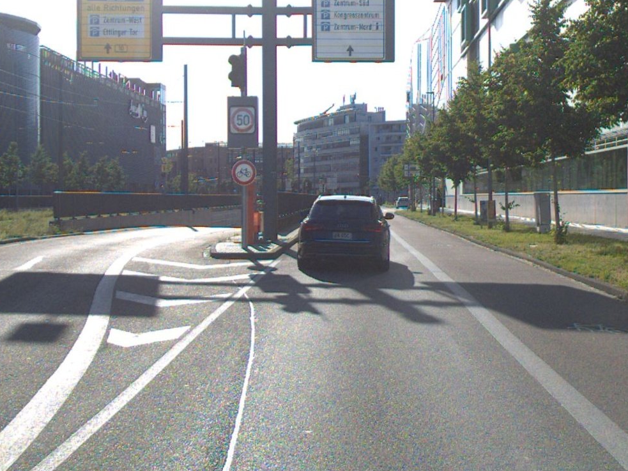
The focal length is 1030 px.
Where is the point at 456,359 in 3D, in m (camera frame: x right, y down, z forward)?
(1.34, 1.11, 9.69)

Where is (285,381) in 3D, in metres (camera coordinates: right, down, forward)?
(-0.23, 1.15, 8.65)

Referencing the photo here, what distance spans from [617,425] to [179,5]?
88.5 feet

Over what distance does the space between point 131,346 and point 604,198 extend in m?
37.0

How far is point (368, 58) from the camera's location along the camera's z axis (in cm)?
3145

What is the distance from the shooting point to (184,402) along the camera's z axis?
25.0ft

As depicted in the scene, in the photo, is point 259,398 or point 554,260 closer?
point 259,398

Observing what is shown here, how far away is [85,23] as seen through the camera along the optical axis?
3164 cm

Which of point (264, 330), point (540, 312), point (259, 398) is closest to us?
point (259, 398)

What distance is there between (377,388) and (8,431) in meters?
2.85

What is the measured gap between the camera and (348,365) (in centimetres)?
937

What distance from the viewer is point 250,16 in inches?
1264

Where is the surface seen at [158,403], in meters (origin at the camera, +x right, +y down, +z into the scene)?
(-1.11, 1.15, 7.60)

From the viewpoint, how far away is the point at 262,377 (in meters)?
8.77

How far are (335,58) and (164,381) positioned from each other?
23913mm

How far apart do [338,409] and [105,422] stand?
159 cm

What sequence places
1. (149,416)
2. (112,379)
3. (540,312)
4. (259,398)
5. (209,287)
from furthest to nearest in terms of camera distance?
(209,287) → (540,312) → (112,379) → (259,398) → (149,416)

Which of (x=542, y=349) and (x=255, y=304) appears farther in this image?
(x=255, y=304)

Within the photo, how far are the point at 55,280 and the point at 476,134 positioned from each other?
25.8 metres

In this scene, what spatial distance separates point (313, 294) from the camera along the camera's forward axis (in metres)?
15.6

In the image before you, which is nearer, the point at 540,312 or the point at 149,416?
the point at 149,416

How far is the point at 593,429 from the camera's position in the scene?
691 centimetres

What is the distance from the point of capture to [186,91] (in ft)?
231
